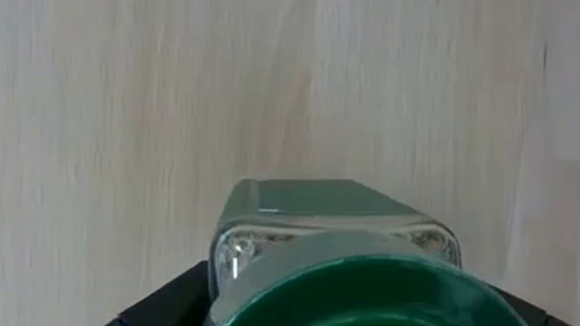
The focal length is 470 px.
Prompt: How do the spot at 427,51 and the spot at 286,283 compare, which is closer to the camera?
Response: The spot at 286,283 is closest.

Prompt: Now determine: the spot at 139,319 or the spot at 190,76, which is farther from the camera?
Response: The spot at 190,76 is further away.

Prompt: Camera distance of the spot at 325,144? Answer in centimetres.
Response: 17.0 cm or so.

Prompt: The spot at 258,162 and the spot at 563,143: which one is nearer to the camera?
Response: The spot at 258,162 is the nearer one.

